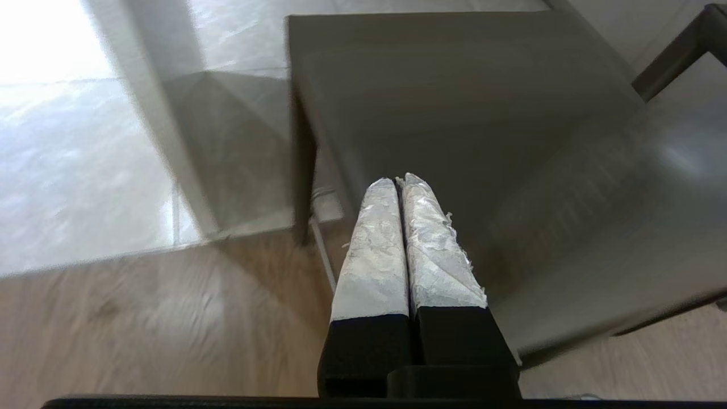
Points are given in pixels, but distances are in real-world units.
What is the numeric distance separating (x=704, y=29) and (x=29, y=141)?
1471mm

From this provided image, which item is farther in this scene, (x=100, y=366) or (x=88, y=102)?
(x=88, y=102)

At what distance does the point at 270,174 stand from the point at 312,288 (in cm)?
34.3

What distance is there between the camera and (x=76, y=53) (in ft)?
3.64

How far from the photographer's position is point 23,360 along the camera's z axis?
2.255ft

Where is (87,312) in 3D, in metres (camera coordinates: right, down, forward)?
(-0.568, 0.214, 0.747)

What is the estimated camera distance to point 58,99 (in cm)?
100.8

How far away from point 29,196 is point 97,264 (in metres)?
0.26

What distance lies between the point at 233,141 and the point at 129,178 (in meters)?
0.28

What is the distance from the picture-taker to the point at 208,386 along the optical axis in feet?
2.34

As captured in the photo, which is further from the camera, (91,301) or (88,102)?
(88,102)

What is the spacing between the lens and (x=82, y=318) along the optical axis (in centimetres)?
73.9

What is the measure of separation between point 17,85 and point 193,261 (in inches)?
29.67

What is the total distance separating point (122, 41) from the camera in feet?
1.41

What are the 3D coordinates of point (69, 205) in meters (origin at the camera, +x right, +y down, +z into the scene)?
(-0.695, -0.006, 0.856)

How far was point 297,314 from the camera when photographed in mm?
816

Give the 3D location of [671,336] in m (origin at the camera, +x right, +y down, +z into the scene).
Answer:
(0.785, 0.329, 0.934)

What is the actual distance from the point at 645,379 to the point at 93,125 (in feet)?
5.05

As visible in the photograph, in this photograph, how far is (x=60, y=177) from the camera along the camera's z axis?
35.06 inches

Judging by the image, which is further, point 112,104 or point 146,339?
point 112,104

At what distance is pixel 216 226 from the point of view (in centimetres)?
85.1
